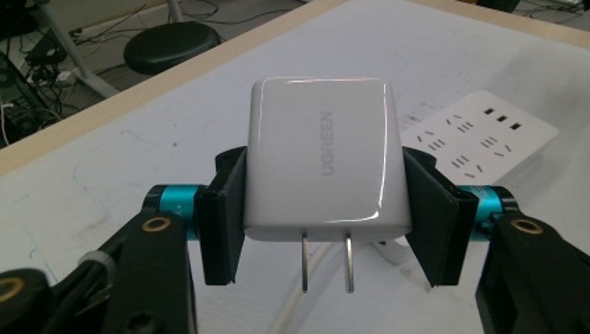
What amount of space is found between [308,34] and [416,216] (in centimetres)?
46.6

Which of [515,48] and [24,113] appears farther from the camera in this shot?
[24,113]

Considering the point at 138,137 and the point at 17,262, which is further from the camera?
the point at 138,137

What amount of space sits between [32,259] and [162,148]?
142 millimetres

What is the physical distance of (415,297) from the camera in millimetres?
215

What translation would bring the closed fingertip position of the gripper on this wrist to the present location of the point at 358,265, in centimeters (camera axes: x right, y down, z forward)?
(3.9, 6.8, 11.9)

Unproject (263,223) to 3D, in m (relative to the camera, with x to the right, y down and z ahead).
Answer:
(-0.009, 0.016, 0.086)

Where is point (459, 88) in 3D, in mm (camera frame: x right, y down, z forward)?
(210, -100, 382)

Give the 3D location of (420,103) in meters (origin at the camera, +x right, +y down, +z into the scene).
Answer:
(0.152, -0.077, 0.364)

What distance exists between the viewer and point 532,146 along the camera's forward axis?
27.2 centimetres

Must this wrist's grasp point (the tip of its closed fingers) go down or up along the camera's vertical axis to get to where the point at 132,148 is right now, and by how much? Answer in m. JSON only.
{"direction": "up", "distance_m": 0.028}

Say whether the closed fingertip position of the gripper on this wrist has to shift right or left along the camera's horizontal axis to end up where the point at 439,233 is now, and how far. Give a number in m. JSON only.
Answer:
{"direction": "right", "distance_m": 0.027}

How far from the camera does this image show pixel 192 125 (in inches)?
13.57

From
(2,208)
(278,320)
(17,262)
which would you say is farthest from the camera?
(2,208)

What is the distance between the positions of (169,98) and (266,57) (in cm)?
15.1

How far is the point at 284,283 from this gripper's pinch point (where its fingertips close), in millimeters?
137

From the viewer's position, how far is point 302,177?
3.54 inches

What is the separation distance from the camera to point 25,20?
199.1 cm

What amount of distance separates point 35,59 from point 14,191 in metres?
1.892

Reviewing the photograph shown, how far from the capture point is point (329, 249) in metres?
0.239

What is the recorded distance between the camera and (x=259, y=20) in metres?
2.098

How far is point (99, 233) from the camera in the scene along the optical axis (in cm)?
25.5

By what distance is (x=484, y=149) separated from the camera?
27.0 cm

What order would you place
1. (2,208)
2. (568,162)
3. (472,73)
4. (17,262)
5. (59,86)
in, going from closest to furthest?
1. (17,262)
2. (2,208)
3. (568,162)
4. (472,73)
5. (59,86)

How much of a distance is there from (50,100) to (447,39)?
1797mm

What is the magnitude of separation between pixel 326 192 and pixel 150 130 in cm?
31.2
